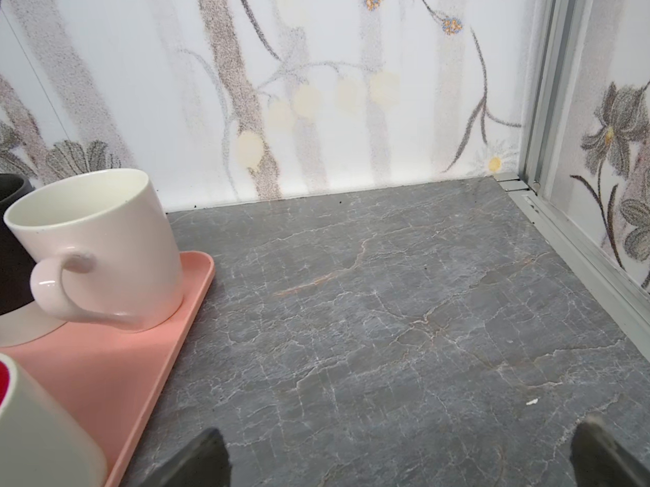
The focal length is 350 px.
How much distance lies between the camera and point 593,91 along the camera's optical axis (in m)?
0.345

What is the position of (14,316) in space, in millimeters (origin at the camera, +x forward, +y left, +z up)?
(318, 227, -53)

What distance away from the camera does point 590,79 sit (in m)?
0.348

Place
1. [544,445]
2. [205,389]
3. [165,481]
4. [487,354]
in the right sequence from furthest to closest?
[205,389]
[487,354]
[544,445]
[165,481]

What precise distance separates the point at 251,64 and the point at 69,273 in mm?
295

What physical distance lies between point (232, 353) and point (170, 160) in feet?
1.032

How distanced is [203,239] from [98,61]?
22.4cm

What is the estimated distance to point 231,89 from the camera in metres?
0.462

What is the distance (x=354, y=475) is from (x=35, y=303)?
0.914ft

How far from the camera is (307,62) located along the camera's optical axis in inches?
17.37

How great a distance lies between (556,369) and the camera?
8.28 inches

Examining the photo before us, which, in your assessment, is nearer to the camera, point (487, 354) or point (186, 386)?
point (487, 354)

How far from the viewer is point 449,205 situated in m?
0.398

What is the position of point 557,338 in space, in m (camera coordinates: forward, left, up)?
(0.229, -0.173, -0.067)

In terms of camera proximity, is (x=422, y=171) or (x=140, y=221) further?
(x=422, y=171)

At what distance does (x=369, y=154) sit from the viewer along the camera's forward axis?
48.9cm

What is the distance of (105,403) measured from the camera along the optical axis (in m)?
0.264

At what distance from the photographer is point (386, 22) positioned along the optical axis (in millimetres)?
414

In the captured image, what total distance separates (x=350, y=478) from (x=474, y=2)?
47.2cm

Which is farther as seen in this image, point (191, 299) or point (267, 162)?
point (267, 162)

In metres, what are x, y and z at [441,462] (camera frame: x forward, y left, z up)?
(0.185, -0.066, -0.116)

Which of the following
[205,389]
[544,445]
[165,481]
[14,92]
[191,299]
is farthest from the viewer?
[14,92]

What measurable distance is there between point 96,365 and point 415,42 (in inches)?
17.27
